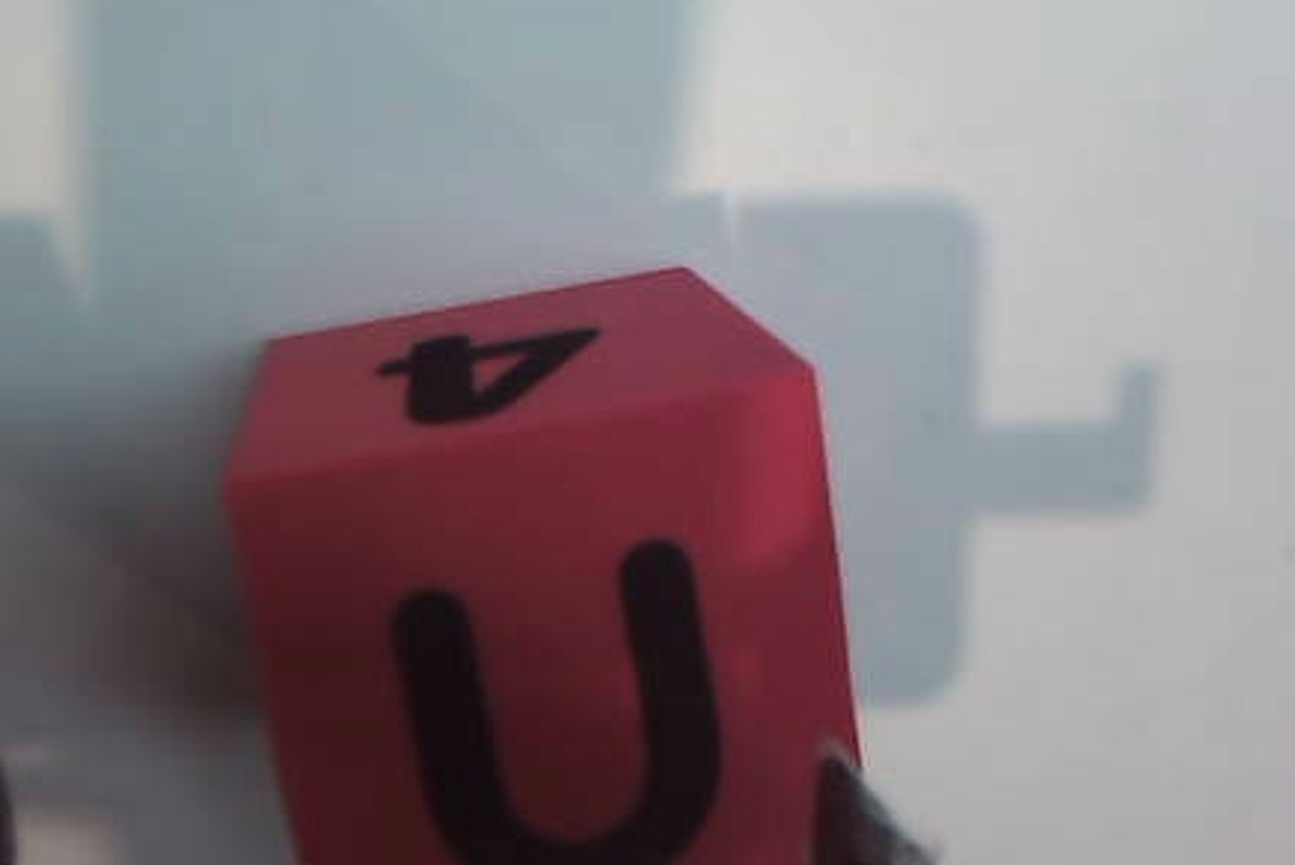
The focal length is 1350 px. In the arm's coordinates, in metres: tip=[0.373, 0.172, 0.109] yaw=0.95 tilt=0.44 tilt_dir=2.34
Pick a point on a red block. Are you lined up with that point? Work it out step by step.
Red block: at (533, 527)
Spot straight below the gripper: (413, 672)
Gap right in the image ~ 0.010 m
Gap up in the image ~ 0.013 m
Image right, in the arm's axes = (cos(yaw), sin(yaw)) = (cos(0.95), sin(0.95)) = (0.582, 0.813)
Image up, in the arm's axes = (-sin(yaw), cos(yaw)) = (-0.813, 0.582)
Move = gap right * image right + gap up * image up = 0.010 * (0.582, 0.813) + 0.013 * (-0.813, 0.582) = (-0.005, 0.016) m
Target = tip + move = (0.373, 0.172) + (-0.005, 0.016) = (0.368, 0.188) m
Length of the move = sqrt((-0.005)**2 + 0.016**2) = 0.017 m
Lined up (within 0.02 m)? 0.017 < 0.02, so yes
